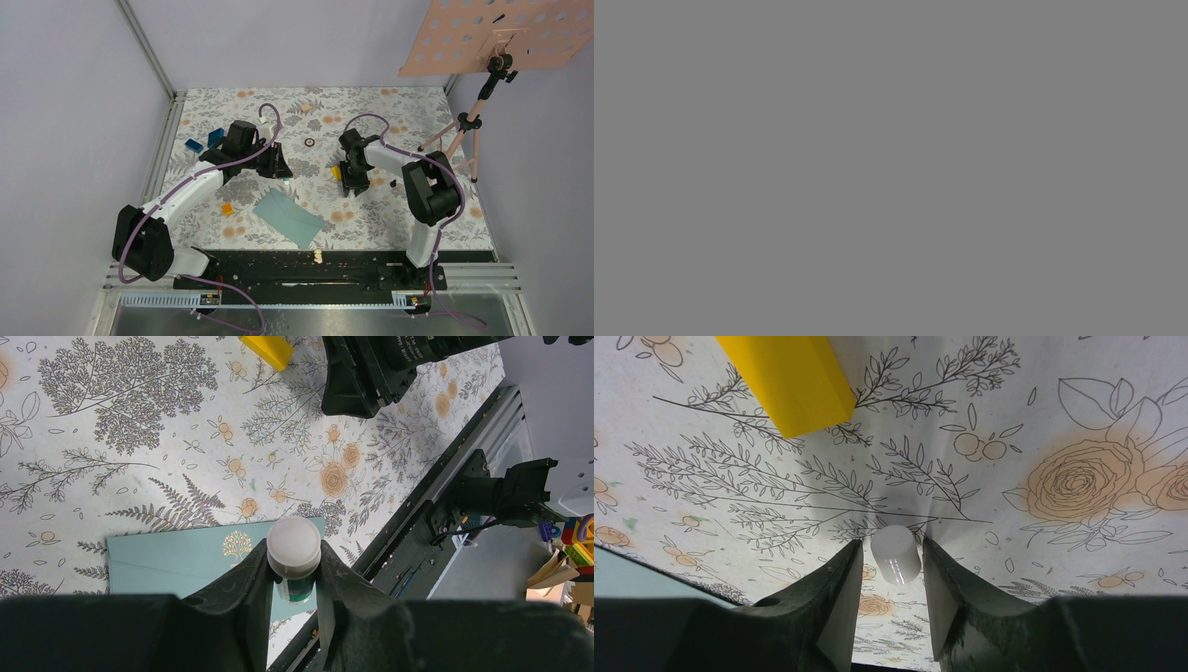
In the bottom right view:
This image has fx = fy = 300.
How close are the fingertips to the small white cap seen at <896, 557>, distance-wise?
13 mm
